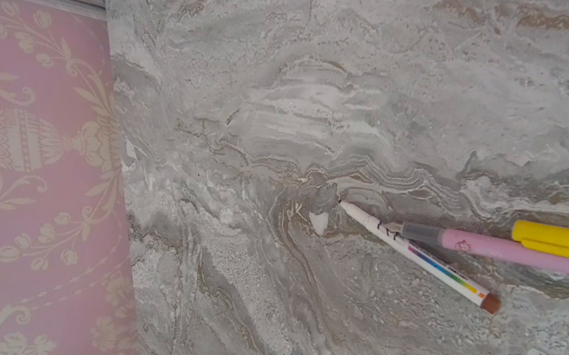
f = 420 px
1. Depth to the surface at 25,306, please. In centimeters, please. Round it.
58
2. the depth at the surface at 455,175, in centimeters? Round it.
26
3. How long would a straight line from the surface at 206,152 to the surface at 455,175 be, in centimeters? Round it.
28
4. The surface at 199,33 and the surface at 418,246: distance, in centimeters? Round it.
32
5. Find which of the surface at 206,152 and the surface at 371,246 lies farther from the camera.
surface at 206,152
6. Work out how far the surface at 418,246 is from the camera's viewpoint. In centimeters, please. Round it.
27
